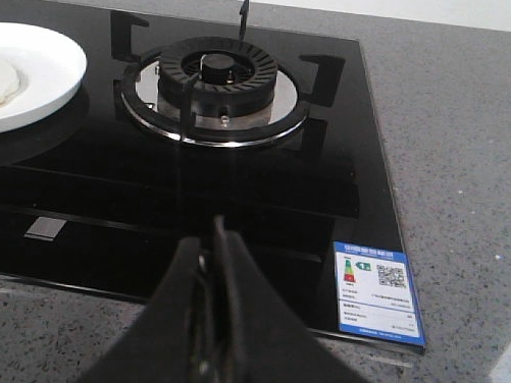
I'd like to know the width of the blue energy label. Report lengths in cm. Around 5 cm, I'd say.
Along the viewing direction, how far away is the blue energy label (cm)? 30 cm or so.
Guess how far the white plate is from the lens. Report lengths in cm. 50 cm, roughly.
